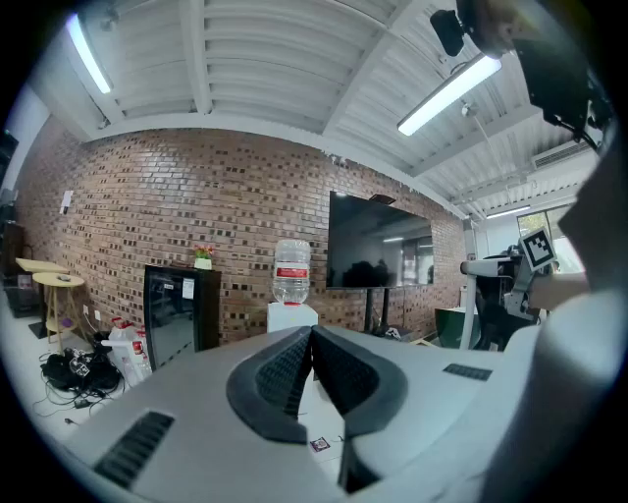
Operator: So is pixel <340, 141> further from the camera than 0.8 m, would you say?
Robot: Yes
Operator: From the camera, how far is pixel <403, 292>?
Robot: That's 189.2 cm.
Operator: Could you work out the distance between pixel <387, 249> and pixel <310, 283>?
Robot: Estimated: 78.4 cm.
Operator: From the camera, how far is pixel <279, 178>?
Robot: 141.5 cm.
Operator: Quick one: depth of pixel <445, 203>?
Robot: Its depth is about 279.9 cm.
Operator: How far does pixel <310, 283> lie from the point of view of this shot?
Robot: I'd estimate 141.6 cm.
